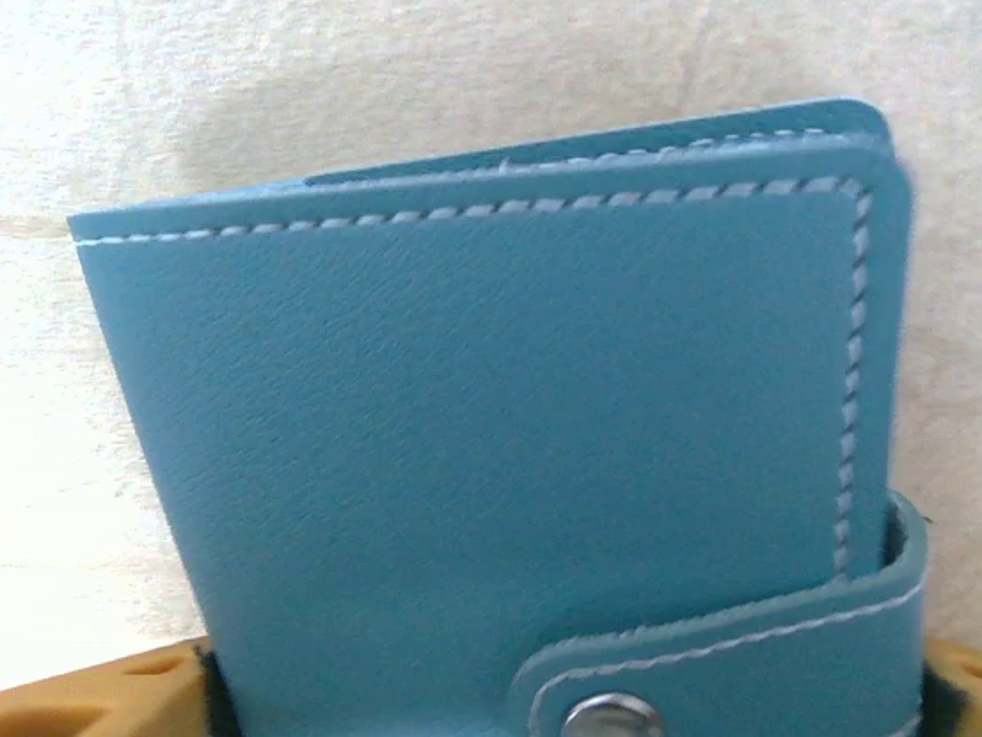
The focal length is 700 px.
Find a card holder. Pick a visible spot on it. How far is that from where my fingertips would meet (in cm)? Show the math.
Where the fingertips would meet: pixel (569, 667), depth ~ 9.4 cm
Card holder: pixel (499, 420), depth ~ 6.2 cm
Forward = object depth - fingertip depth = 6.2 - 9.4 = -3.2 cm
Right of the fingertips ~ -0.6 cm
Down from the fingertips ~ -3.3 cm
Total distance = sqrt(forward**2 + right**2 + down**2) = sqrt((-3.2)**2 + (-0.6)**2 + (-3.3)**2) = 4.6 cm
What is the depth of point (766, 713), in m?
0.068
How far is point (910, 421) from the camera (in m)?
0.079
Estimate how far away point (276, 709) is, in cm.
7.5
